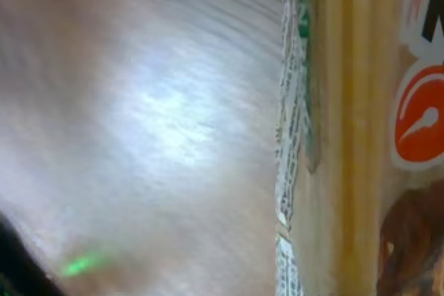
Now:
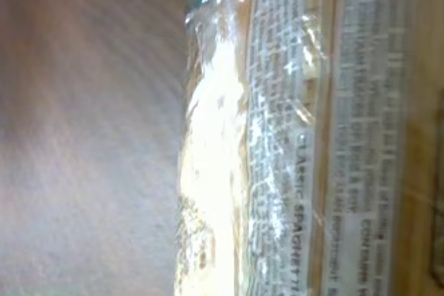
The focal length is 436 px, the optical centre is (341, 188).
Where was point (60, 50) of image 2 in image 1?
[124, 29]
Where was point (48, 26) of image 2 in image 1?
[98, 3]
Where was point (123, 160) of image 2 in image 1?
[240, 133]
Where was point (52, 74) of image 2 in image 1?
[118, 54]
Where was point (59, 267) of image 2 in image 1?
[176, 229]
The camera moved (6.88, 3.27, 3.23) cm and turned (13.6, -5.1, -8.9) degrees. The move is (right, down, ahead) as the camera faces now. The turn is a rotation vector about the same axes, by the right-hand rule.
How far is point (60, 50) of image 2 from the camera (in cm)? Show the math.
Same point in image 1: (124, 29)
Lens distortion: small
With the camera's turn undone = (124, 29) rotated by (-13.6, 5.1, 8.9) degrees = (198, 117)
Parallax in x = 198 - 60 = 138 px
Pixels from centre = 198 - 341 = -143 px
Depth = (focal length * move right - pixels from centre * move ahead) / parallax = (436 * 6.88 - (-143) * 3.23) / 138 = (2999.68 - (-461.89)) / 138 = 3461.57 / 138 = 25.1 cm
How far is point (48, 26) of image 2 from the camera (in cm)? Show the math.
Same point in image 1: (98, 3)
Lens distortion: small
With the camera's turn undone = (98, 3) rotated by (-13.6, 5.1, 8.9) degrees = (182, 93)
Parallax in x = 182 - 48 = 134 px
Pixels from centre = 182 - 341 = -159 px
Depth = (focal length * move right - pixels from centre * move ahead) / parallax = (436 * 6.88 - (-159) * 3.23) / 134 = (2999.68 - (-513.57)) / 134 = 3513.25 / 134 = 26.2 cm
